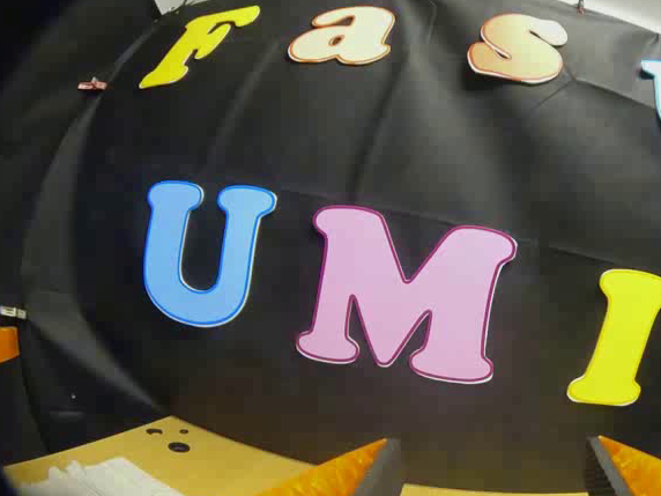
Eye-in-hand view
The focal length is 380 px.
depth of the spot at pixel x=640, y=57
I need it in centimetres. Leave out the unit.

61.0

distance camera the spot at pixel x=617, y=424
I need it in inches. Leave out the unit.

19.6

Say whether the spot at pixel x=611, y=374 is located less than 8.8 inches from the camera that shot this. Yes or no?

No

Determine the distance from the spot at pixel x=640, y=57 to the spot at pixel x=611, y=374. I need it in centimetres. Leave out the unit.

94.2

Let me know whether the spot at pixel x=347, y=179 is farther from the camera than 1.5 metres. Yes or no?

No

